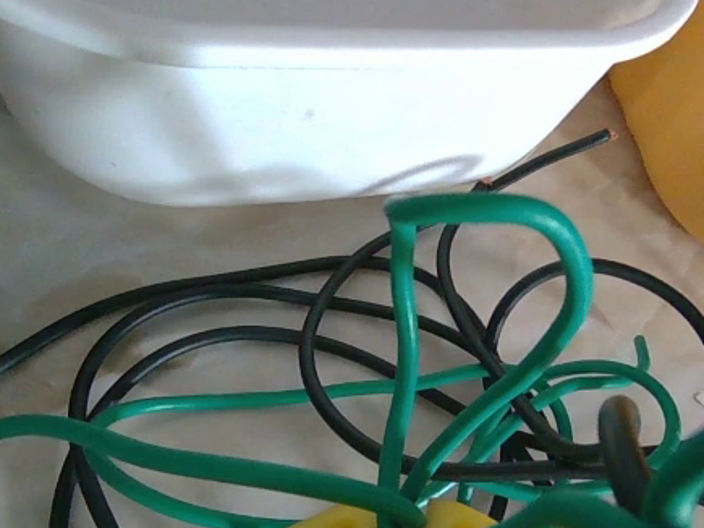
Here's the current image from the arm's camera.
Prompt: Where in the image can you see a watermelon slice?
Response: This photo doesn't show any watermelon slice.

Prompt: Length of the straight line joining the white tub at x=292, y=91 and pixel x=152, y=72? [cm]
Response: approx. 2.2 cm

Prompt: Report the depth value at pixel x=204, y=428. [cm]
Response: approx. 13.2 cm

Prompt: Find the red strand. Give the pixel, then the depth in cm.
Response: This photo doesn't show any red strand.

